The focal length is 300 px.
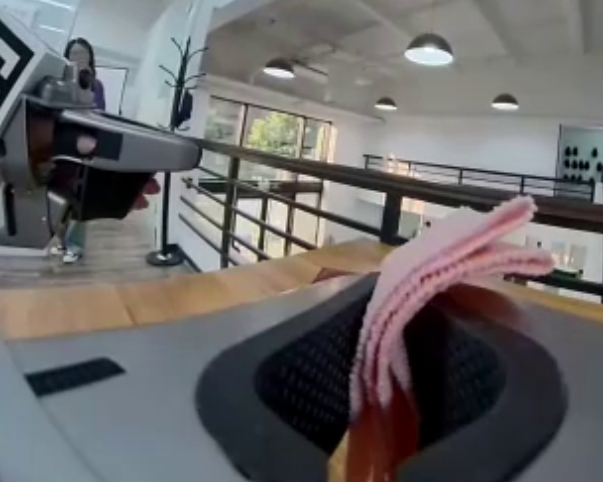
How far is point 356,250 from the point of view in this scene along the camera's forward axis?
89.7cm

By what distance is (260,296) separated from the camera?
0.61 meters

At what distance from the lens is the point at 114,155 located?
0.17 m

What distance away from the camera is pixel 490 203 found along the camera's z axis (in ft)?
2.45

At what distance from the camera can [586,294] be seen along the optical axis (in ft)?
1.97

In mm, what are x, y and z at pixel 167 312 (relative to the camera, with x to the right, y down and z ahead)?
(-220, 123, 529)

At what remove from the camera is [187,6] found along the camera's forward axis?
2.02m

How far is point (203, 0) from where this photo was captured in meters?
1.90

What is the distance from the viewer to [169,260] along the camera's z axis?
241.5cm

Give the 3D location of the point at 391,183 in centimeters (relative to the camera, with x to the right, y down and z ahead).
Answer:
(30.6, -19.0, 100.5)

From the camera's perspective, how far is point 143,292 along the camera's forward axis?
572 millimetres
